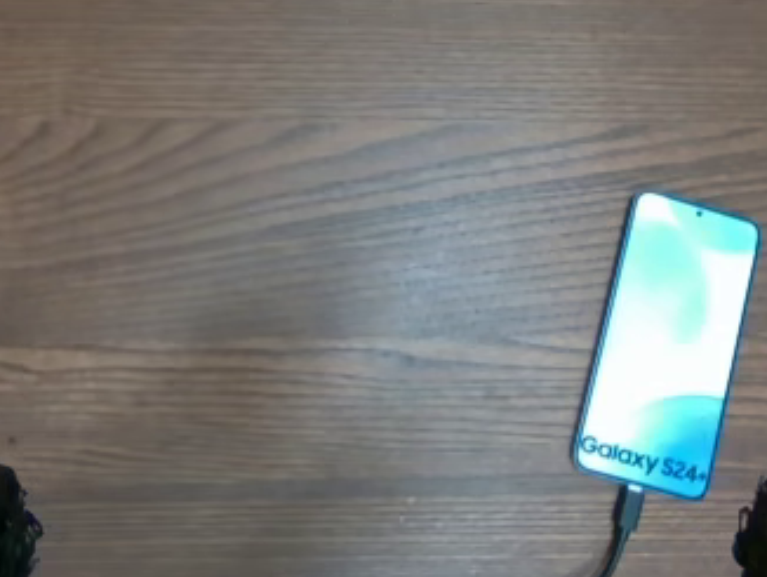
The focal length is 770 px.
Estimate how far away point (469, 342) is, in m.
0.415
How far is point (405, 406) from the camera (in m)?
0.408
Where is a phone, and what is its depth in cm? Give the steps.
Location: (685, 274)
Opposite edges: (637, 484), (703, 206)
Size in the image = √((703 - 637)² + (484 - 206)²) = 286 px
Real size ≈ 15.6 cm
Distance = focal length · real size / size in the image = 770 · 15.6 / 286 = 42.0 cm
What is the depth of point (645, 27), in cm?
45.2
